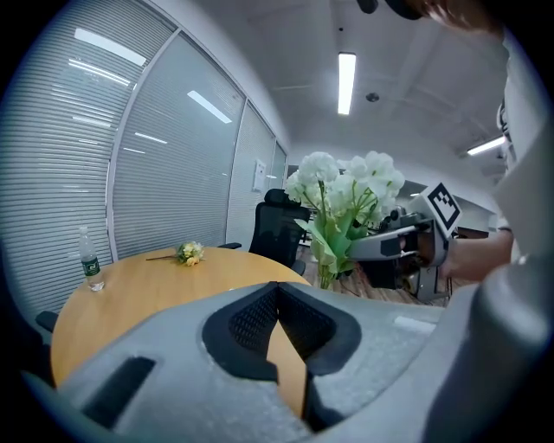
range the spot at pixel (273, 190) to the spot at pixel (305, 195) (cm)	109.6
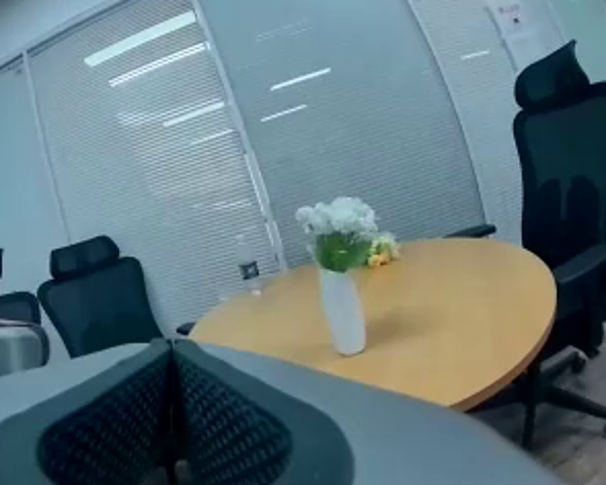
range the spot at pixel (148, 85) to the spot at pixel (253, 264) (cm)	104.2
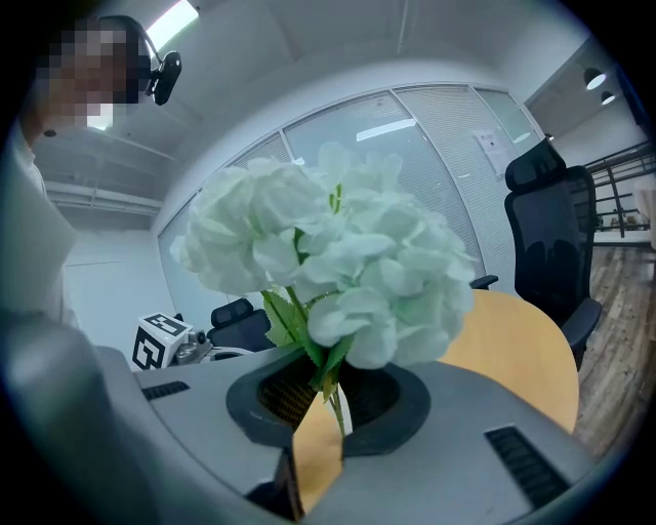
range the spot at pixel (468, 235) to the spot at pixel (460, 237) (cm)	8.2
